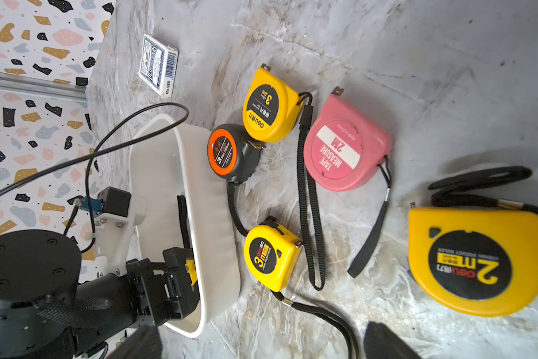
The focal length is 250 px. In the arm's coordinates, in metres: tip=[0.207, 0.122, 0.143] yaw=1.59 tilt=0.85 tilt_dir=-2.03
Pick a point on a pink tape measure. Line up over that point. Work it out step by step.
Pink tape measure: at (347, 144)
Spot straight below the gripper: (386, 255)
Gap right in the image ≈ -0.024 m
Gap up in the image ≈ 0.077 m
Image right, in the arm's axes = (cos(yaw), sin(yaw)) = (cos(1.59), sin(1.59)) = (-0.019, 1.000)
Image up, in the arm's axes = (-sin(yaw), cos(yaw)) = (-1.000, -0.019)
Move = gap right × image right + gap up × image up = -0.024 × (-0.019, 1.000) + 0.077 × (-1.000, -0.019) = (-0.077, -0.025) m
Goal = tip + move = (0.207, 0.122) + (-0.077, -0.025) = (0.130, 0.097) m
Length of the move = √((-0.077)² + (-0.025)²) = 0.081 m
Lined up before the move (within 0.02 m)? 0.081 ≥ 0.02, so no
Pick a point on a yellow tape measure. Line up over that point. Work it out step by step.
Yellow tape measure: at (272, 109)
Spot straight below the gripper: (386, 255)
Gap right in the image ≈ -0.092 m
Gap up in the image ≈ 0.109 m
Image right, in the arm's axes = (cos(yaw), sin(yaw)) = (cos(1.59), sin(1.59)) = (-0.019, 1.000)
Image up, in the arm's axes = (-sin(yaw), cos(yaw)) = (-1.000, -0.019)
Move = gap right × image right + gap up × image up = -0.092 × (-0.019, 1.000) + 0.109 × (-1.000, -0.019) = (-0.107, -0.094) m
Goal = tip + move = (0.207, 0.122) + (-0.107, -0.094) = (0.100, 0.028) m
Length of the move = √((-0.107)² + (-0.094)²) = 0.142 m
Lined up before the move (within 0.02 m)? 0.142 ≥ 0.02, so no
